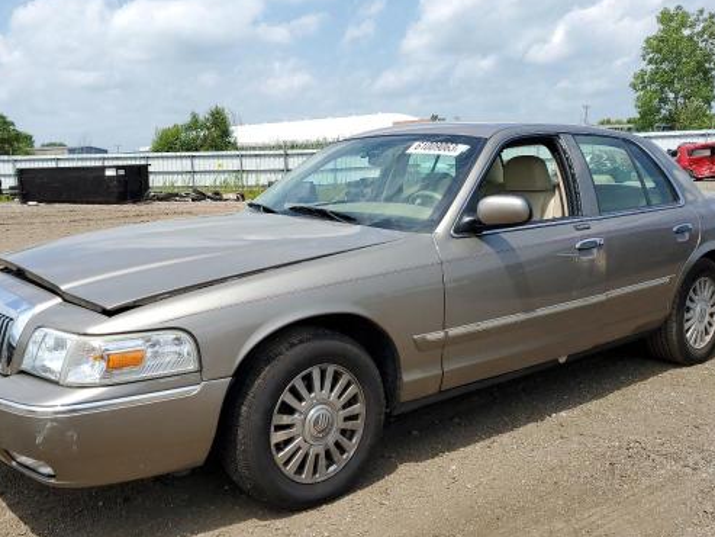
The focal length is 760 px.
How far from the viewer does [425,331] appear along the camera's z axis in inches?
142

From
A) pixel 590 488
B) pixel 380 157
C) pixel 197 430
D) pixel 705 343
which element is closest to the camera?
pixel 197 430

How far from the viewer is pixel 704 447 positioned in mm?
4035

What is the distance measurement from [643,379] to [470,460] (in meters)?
1.86

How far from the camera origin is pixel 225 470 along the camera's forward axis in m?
3.38

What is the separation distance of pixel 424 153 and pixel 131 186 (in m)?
22.4

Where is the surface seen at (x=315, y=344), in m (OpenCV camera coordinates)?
(-0.18, 0.32, 3.22)

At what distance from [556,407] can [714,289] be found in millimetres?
1730

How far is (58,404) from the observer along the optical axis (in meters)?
2.73

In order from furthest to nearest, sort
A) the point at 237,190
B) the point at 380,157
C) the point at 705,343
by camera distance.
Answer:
the point at 237,190 → the point at 705,343 → the point at 380,157

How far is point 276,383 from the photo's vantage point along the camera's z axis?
10.2 ft

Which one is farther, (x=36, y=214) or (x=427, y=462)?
(x=36, y=214)

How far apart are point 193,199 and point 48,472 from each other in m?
24.4

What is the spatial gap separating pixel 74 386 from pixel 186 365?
412mm

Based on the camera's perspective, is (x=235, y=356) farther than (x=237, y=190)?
No

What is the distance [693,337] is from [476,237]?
7.92 feet

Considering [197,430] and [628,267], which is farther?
[628,267]

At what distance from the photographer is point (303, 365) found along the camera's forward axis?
319 centimetres

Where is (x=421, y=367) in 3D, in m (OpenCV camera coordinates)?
(0.30, 0.47, 3.65)

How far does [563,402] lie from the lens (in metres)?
4.70

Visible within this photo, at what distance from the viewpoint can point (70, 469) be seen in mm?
2799

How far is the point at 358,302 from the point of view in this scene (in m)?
3.37

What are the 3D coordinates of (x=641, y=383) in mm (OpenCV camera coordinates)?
(1865, 758, 5057)
